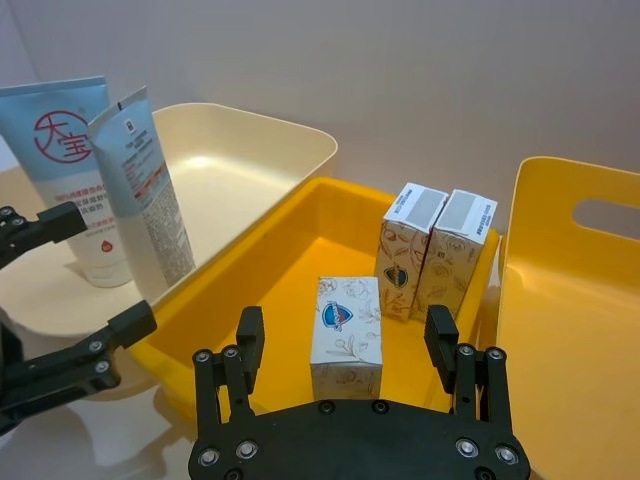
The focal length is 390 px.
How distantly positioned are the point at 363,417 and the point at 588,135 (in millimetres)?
372

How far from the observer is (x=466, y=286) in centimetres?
29.0

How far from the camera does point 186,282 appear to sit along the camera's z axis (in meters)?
0.26

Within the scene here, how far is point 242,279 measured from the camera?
309 mm

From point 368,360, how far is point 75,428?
0.698ft

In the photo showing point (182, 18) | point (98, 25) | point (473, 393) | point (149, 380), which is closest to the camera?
point (473, 393)

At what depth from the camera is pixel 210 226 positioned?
1.445ft

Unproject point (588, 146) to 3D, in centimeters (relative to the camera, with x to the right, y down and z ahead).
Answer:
(25.2, -8.9, 36.7)

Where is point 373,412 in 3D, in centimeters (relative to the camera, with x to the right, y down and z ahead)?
(1.6, 5.2, 11.9)

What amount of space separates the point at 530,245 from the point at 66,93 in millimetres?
416

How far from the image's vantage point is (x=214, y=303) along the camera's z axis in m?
0.28

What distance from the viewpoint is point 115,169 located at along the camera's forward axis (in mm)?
237

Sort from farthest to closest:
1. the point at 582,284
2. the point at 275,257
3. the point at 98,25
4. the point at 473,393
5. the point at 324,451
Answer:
the point at 98,25 > the point at 582,284 > the point at 275,257 > the point at 473,393 > the point at 324,451

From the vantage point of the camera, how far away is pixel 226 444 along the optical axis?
112 mm

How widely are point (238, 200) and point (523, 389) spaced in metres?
0.36

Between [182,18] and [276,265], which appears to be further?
[182,18]

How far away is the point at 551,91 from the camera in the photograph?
0.36 meters

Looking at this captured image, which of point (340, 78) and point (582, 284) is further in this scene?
point (340, 78)

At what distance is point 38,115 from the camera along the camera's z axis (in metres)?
0.27

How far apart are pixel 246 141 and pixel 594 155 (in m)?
0.39

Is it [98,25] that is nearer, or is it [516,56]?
[516,56]

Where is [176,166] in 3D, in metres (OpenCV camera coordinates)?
(-0.198, -0.100, 0.534)

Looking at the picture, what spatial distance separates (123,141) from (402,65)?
0.28 metres
